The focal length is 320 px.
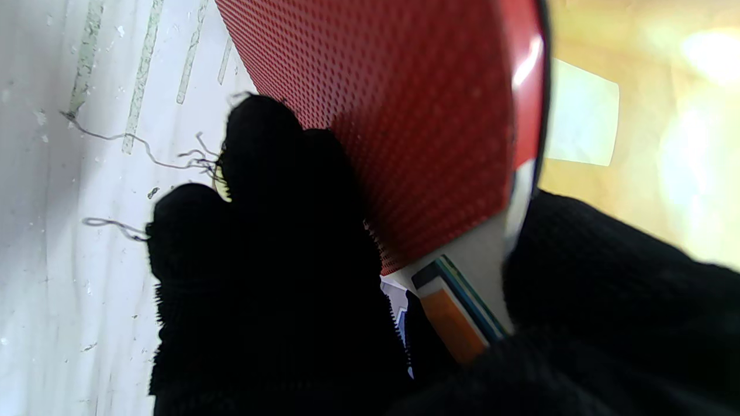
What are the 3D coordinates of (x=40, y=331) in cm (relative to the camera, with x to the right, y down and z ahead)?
(-20.8, 7.8, 19.7)

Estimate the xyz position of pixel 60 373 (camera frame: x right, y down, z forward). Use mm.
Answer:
(-219, 117, 221)

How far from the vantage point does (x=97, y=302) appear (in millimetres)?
235

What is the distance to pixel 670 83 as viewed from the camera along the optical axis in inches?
25.10

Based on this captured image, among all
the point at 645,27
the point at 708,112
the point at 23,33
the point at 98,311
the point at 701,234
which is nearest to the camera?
the point at 23,33

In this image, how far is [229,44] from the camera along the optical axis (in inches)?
11.75

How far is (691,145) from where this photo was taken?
1.979 ft

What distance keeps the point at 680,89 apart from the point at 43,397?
1.02 m

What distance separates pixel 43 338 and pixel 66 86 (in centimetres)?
15.9

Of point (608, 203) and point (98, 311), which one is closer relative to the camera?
point (98, 311)

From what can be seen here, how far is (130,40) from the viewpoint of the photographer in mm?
198

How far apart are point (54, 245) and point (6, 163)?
0.06 m

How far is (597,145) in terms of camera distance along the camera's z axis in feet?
1.95

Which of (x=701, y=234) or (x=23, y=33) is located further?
(x=701, y=234)

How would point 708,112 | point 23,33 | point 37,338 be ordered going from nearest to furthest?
point 23,33 < point 37,338 < point 708,112

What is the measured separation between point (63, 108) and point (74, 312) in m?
0.14

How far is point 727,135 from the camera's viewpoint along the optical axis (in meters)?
0.61

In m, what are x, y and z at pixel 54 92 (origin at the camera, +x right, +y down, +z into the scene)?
(-0.167, -0.061, 0.165)

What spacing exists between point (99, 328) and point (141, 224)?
0.278 ft

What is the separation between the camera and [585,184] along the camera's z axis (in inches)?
22.68

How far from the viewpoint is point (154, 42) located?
0.22m

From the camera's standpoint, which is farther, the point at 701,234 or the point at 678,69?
the point at 678,69

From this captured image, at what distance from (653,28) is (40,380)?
42.21 inches
